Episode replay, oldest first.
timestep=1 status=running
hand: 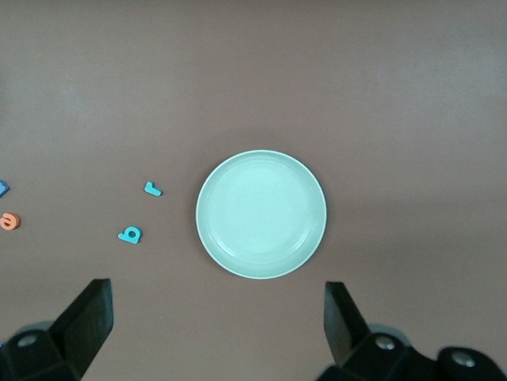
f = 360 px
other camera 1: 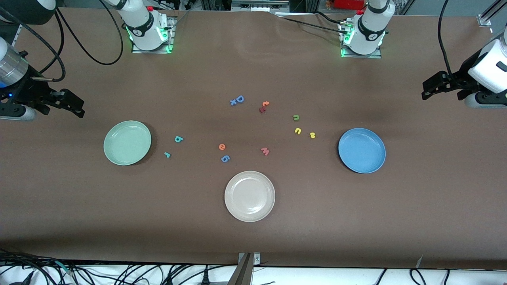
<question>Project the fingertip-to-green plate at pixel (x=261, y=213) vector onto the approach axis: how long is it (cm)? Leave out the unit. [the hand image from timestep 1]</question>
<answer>40.1</answer>
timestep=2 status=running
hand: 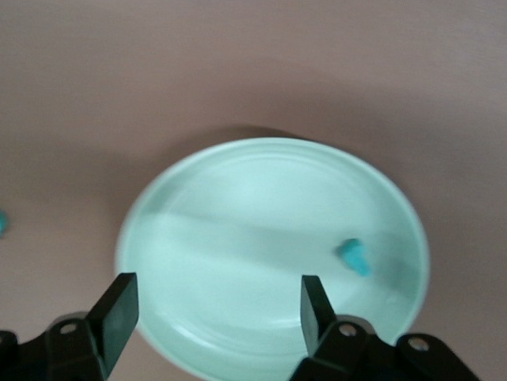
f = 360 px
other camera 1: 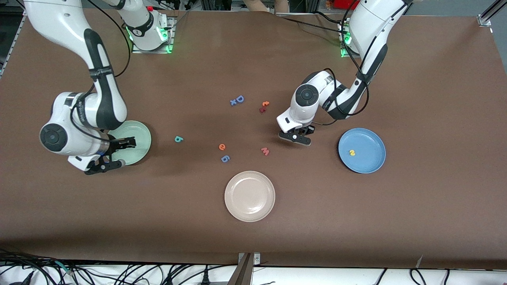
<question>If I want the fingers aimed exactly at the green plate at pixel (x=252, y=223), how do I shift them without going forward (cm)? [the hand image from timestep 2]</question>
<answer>1.7 to the right; 0.6 up</answer>
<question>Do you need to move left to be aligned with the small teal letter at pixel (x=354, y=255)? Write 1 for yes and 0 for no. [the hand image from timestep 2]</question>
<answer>0</answer>
